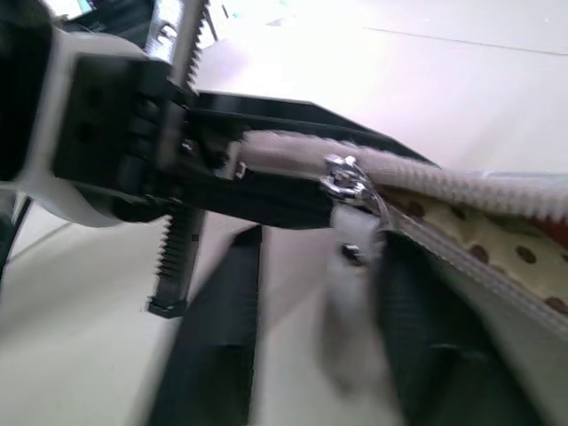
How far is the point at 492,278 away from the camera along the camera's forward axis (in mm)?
75

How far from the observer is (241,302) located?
0.07 metres

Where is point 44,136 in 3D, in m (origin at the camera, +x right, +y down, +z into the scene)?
(-0.061, -0.020, 0.091)

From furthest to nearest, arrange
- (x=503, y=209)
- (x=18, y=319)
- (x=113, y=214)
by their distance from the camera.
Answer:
(x=18, y=319) > (x=113, y=214) > (x=503, y=209)

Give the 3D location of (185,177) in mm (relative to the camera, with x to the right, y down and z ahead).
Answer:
(-27, -10, 101)

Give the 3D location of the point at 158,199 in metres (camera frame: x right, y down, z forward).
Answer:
(-0.034, -0.004, 0.098)

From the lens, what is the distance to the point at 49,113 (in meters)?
0.09

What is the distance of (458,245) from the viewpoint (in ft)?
0.25

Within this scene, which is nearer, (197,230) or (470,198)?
(470,198)

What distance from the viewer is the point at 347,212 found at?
0.284 feet

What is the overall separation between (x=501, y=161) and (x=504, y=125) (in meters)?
0.03

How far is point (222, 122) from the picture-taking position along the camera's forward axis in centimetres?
9.7

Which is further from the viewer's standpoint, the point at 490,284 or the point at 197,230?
the point at 197,230

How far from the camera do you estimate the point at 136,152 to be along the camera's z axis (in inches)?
3.55

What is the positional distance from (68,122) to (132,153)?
0.02 meters

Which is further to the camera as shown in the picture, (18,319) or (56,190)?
(18,319)

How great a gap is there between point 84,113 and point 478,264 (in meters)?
0.10

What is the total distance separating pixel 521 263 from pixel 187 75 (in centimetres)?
9.3

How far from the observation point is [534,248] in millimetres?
75

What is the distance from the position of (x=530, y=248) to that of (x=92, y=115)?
0.11 m

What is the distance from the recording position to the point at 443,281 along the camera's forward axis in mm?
72

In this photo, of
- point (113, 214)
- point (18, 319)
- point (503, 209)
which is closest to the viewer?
point (503, 209)
